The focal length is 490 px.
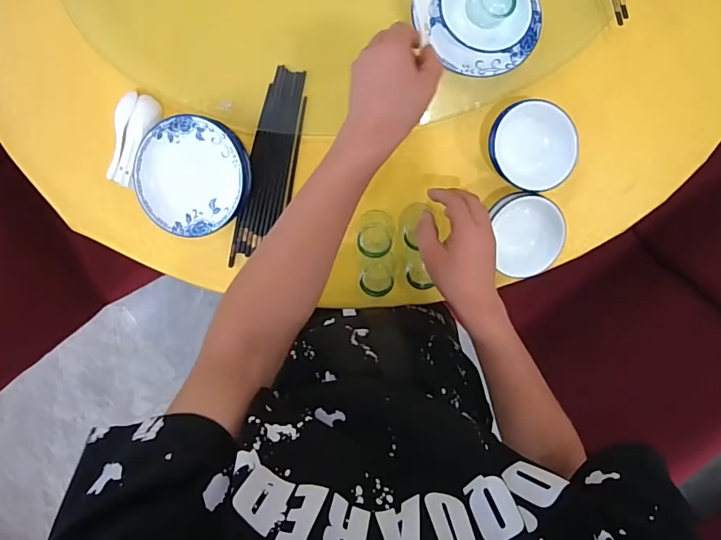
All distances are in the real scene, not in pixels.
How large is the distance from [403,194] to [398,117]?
229 millimetres

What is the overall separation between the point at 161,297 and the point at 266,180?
114.1cm

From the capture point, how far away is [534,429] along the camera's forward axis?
0.45m

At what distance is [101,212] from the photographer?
67.9 cm

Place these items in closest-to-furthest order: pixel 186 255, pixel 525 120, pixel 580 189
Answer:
pixel 525 120
pixel 580 189
pixel 186 255

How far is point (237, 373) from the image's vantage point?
0.37m

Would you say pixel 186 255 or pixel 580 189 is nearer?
pixel 580 189

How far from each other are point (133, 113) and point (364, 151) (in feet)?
1.29

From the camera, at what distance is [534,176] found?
56.9cm

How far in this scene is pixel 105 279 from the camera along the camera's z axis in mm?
937

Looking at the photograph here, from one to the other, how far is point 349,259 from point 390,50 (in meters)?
0.33

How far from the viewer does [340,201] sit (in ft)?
1.36

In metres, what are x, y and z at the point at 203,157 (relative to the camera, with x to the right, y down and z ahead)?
(-0.207, -0.145, 0.611)

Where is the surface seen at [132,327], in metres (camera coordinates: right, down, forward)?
(-0.833, 0.219, 1.657)

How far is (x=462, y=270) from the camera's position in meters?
0.49

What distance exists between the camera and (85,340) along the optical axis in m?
1.64

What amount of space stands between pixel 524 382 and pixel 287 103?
1.467ft

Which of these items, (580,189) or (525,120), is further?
(580,189)

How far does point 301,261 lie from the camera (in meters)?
0.41

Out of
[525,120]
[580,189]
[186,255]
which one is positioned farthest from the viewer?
[186,255]

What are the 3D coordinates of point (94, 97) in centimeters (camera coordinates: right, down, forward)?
(-40.0, -25.0, 62.2)

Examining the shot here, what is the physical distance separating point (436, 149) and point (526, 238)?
0.537 feet

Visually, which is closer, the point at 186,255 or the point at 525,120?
the point at 525,120
